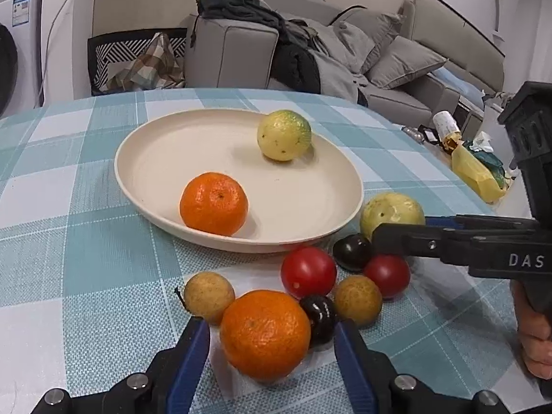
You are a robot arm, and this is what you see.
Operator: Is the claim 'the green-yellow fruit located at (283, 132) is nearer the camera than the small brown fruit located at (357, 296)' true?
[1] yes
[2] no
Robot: 2
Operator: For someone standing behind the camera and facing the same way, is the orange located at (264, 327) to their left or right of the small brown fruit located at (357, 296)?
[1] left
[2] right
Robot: 1
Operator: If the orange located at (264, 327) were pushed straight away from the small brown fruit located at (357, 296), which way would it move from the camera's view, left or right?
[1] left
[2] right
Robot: 1
